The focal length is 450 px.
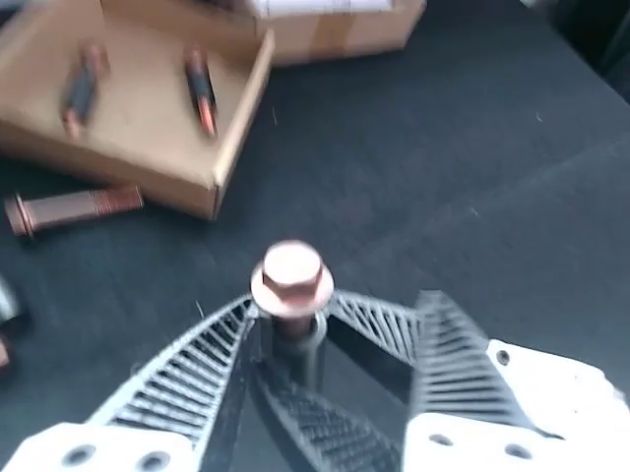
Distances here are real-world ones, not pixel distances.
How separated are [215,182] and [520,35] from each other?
1.729 ft

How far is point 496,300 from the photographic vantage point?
36.6 cm

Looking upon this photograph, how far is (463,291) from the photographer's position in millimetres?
358

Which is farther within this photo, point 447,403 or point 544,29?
point 544,29

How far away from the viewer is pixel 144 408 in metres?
0.08

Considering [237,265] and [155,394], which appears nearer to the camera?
[155,394]

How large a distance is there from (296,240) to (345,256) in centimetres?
3.9

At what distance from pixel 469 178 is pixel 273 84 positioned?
0.20m

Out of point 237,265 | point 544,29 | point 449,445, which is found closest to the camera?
point 449,445

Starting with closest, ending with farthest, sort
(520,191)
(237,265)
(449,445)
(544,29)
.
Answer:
1. (449,445)
2. (237,265)
3. (520,191)
4. (544,29)

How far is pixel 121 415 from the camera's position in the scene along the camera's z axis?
0.08m

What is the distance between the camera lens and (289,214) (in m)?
0.33

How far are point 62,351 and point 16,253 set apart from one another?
7.0 cm

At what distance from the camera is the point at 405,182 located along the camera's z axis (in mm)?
395

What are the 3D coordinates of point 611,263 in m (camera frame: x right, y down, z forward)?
(0.297, 0.031, 0.436)

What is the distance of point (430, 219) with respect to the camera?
0.38m

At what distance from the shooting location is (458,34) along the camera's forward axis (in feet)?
1.83

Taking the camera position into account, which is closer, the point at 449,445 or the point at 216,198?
the point at 449,445

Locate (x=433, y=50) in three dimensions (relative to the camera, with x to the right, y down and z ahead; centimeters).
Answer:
(14.6, -21.1, 52.2)

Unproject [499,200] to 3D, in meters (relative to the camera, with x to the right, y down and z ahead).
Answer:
(0.183, -0.030, 0.427)

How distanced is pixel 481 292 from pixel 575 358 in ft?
0.31

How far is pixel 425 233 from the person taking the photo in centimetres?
37.4

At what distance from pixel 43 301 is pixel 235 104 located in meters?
0.22
